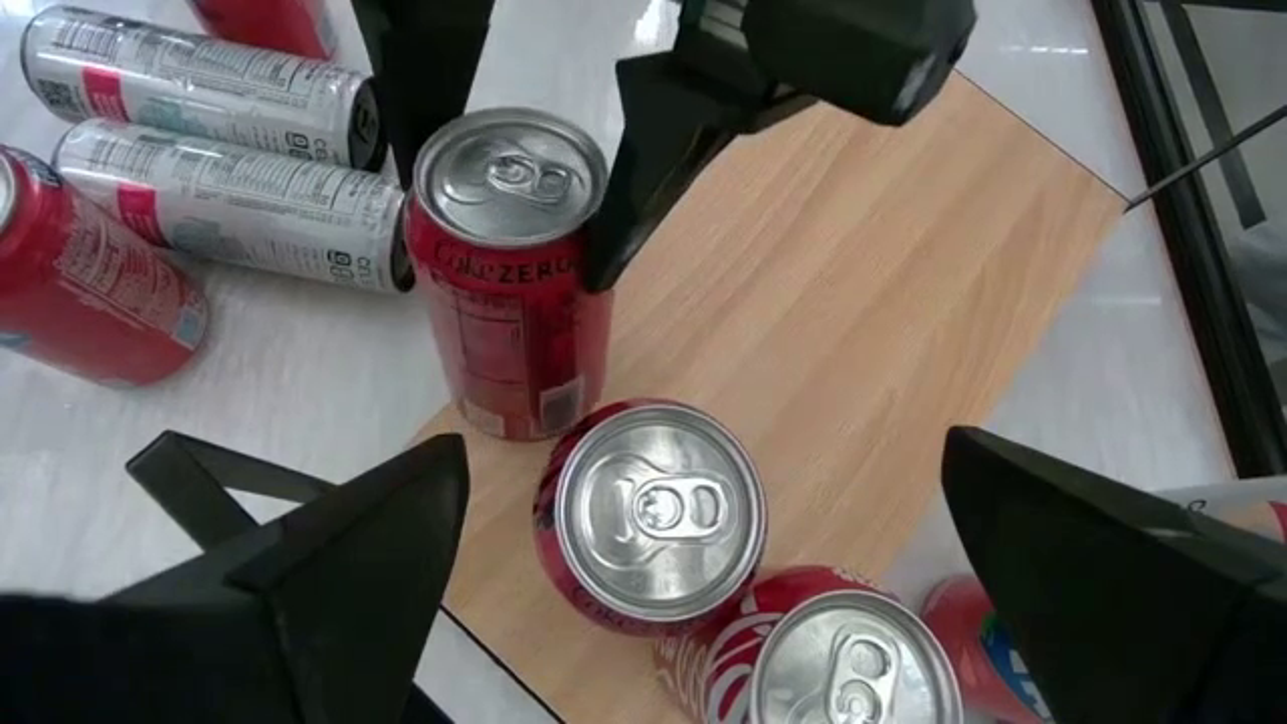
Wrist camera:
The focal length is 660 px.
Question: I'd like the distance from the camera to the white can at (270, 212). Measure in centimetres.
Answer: 29.6 cm

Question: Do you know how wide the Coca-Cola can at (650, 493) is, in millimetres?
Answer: 61 mm

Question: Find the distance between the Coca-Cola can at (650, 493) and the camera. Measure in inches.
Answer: 6.7 in

